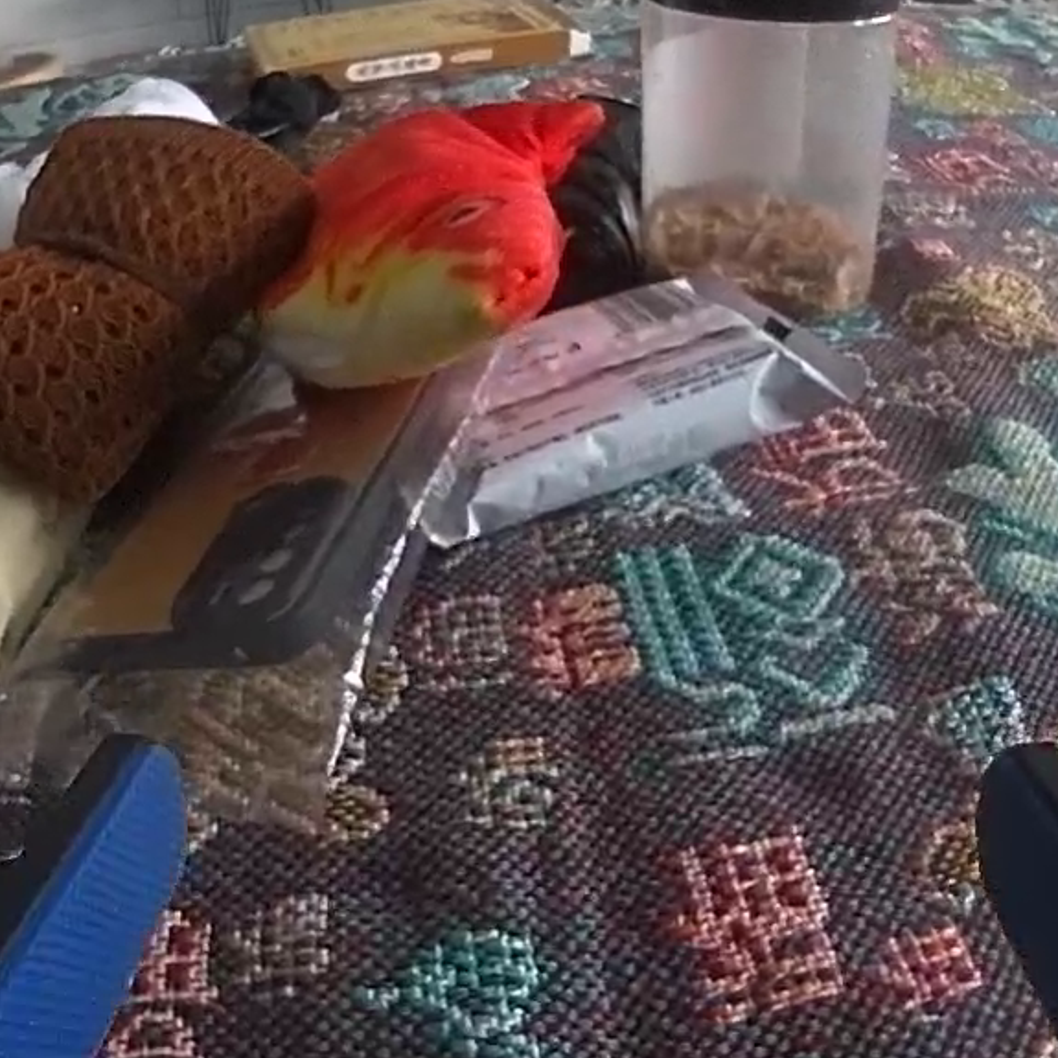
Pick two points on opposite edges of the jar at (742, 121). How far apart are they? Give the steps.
Real size ≈ 7.9 cm
Edge pixels: (642, 113), (888, 133)
Size in the image = √((888 - 642)² + (133 - 113)²) = 247 px
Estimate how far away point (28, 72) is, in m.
2.478
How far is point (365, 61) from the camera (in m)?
0.605
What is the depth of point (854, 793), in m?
0.212
